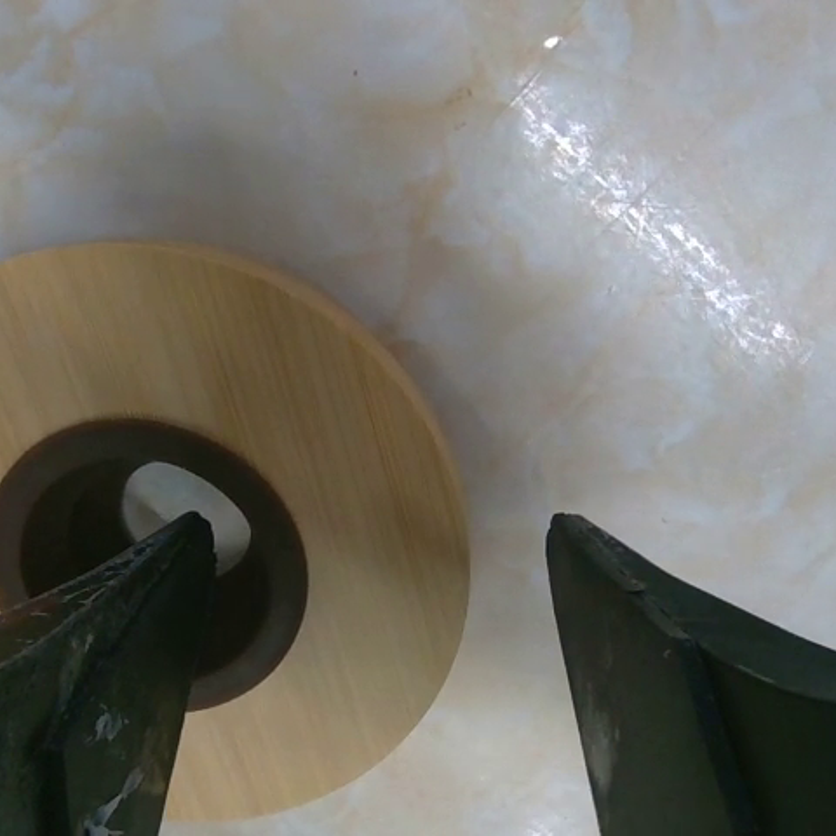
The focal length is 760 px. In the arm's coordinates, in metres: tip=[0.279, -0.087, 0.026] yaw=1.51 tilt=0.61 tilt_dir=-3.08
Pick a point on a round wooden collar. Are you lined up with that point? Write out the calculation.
Round wooden collar: at (108, 357)
Where the gripper would land if it went straight down: (384, 526)
Offset right in the picture ~ -0.045 m
Offset up in the picture ~ 0.036 m
Picture right, in the arm's axes = (cos(yaw), sin(yaw)) = (cos(1.51), sin(1.51)) = (0.061, 0.998)
Picture up, in the arm's axes = (-sin(yaw), cos(yaw)) = (-0.998, 0.061)
Move = offset right * picture right + offset up * picture up = -0.045 * (0.061, 0.998) + 0.036 * (-0.998, 0.061) = (-0.039, -0.043) m
New position = tip + move = (0.279, -0.087) + (-0.039, -0.043) = (0.240, -0.130) m
Length of the move = sqrt((-0.039)**2 + (-0.043)**2) = 0.058 m
Lined up (within 0.02 m)? 0.058 >= 0.02, so no
